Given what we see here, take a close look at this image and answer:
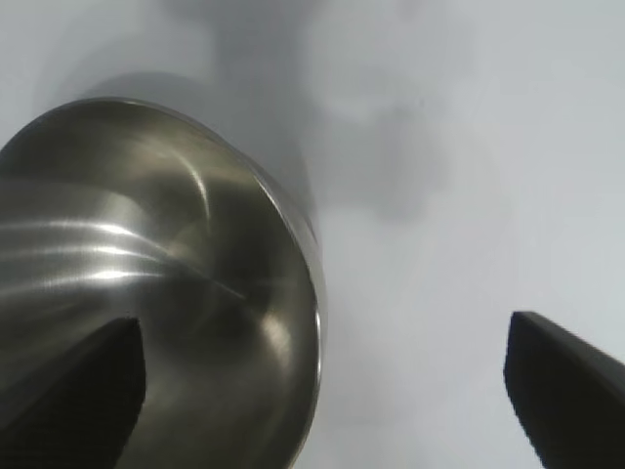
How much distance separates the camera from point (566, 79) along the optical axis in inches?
9.86

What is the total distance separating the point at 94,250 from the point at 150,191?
0.155ft

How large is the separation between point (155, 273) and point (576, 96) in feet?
0.83

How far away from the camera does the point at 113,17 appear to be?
324 mm

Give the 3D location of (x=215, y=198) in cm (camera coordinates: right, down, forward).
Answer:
(-5.9, -1.5, 29.5)

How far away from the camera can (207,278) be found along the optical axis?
11.97 inches

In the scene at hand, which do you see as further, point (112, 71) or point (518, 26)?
point (112, 71)

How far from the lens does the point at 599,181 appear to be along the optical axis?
0.814 ft

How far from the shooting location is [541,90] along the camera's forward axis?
254 mm

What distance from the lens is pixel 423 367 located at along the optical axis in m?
0.28

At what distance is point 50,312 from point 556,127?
0.28m

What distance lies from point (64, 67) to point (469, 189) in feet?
0.89

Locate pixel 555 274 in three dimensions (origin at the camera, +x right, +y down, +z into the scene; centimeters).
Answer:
(12.1, 2.6, 25.6)

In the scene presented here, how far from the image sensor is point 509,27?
25.7 cm

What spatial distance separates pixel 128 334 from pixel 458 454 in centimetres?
22.4

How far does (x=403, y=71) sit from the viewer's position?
0.27 metres

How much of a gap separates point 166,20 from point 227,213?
0.13 meters

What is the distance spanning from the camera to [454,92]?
26.6cm

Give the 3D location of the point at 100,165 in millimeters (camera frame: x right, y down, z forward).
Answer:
(-112, -30, 263)
